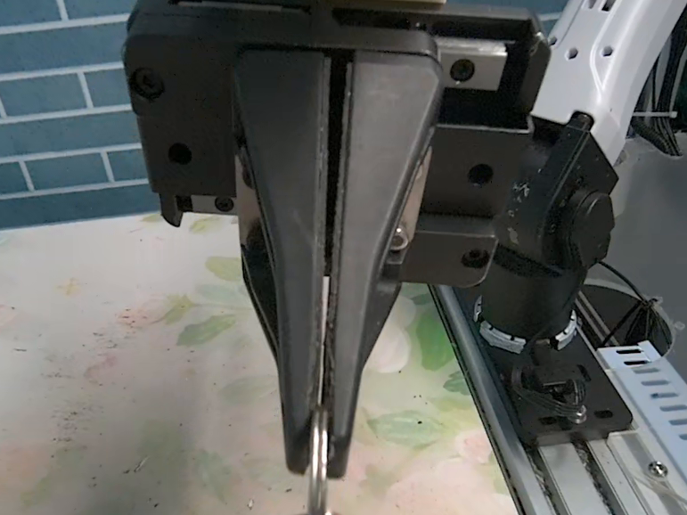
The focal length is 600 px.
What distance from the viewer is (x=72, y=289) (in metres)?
0.508

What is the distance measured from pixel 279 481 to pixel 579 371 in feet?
0.657

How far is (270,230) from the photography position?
0.113 meters

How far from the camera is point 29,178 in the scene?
63.7 centimetres

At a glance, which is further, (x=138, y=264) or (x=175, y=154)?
(x=138, y=264)

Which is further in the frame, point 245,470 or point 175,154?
point 245,470

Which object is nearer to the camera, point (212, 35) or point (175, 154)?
point (212, 35)

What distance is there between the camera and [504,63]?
0.144 meters

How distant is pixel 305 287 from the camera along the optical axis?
109mm

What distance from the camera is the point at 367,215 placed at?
0.376 ft

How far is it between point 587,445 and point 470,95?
28.7 cm

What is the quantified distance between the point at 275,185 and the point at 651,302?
0.424 meters

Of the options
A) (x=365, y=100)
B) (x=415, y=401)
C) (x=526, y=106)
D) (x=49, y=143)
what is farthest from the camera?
(x=49, y=143)

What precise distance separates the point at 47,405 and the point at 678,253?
1.670 feet

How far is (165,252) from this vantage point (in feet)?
1.813

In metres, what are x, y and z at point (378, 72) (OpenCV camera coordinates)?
(0.007, -0.035, 0.126)

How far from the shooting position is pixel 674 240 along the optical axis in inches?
21.13

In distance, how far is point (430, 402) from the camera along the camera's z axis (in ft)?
1.296

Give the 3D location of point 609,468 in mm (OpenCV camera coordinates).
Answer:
(154, 116, 351)

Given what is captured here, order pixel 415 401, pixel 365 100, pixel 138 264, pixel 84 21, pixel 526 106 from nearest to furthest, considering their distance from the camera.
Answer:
pixel 365 100 → pixel 526 106 → pixel 415 401 → pixel 138 264 → pixel 84 21

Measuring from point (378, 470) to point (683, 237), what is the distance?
35.9 cm

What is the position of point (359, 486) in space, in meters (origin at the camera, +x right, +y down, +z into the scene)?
(0.008, 0.126, 0.343)

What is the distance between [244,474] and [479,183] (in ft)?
0.841
